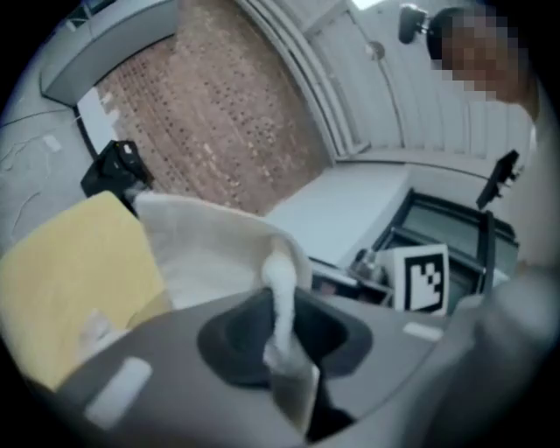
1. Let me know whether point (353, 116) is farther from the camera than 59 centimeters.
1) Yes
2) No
1)
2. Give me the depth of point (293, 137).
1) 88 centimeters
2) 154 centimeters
2)
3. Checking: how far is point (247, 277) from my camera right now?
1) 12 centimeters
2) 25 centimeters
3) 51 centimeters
1)
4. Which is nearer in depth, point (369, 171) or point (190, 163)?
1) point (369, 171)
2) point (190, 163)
2)
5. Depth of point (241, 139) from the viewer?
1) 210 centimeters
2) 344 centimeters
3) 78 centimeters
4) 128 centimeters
4)
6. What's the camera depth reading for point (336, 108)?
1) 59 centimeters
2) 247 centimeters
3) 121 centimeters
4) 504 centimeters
3)
